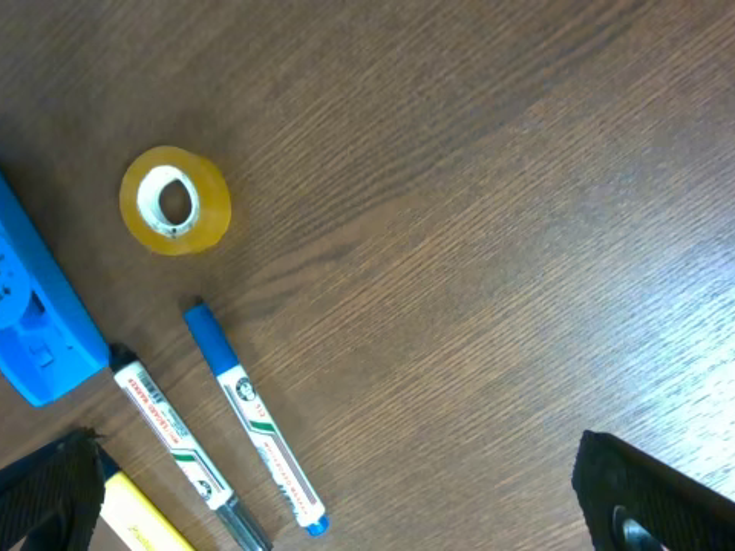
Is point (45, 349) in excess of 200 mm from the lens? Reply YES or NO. YES
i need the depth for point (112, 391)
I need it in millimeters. Relative to the camera, point (112, 391) sits at a depth of 286 mm.
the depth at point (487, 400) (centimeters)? Measured from the camera, point (487, 400) is 25.9 cm away.
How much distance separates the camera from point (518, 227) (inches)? The distance from the camera to point (518, 227) is 9.8 in.
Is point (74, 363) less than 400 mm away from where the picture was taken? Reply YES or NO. YES
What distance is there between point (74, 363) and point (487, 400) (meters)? A string stretched from point (74, 363) to point (487, 400) would measure 0.233 m.
